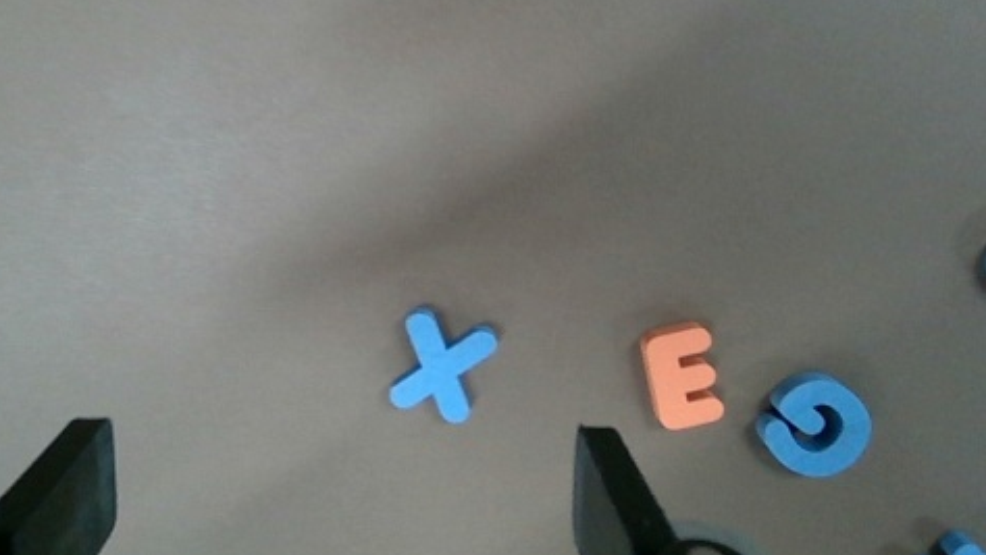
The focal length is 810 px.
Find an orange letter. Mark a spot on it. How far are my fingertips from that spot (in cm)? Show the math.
Where the fingertips would meet: pixel (344, 467), depth ≈ 16.4 cm
Orange letter: pixel (683, 377), depth ≈ 25.5 cm
Forward = object depth - fingertip depth = 25.5 - 16.4 = 9.1 cm
Right of the fingertips ≈ 10.2 cm
Down from the fingertips ≈ 0.6 cm
Distance = √(forward² + right² + down²) = √(9.1² + 10.2² + 0.6²) = 13.7 cm
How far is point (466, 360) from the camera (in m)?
0.257
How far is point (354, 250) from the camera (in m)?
0.260
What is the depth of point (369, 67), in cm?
25.3
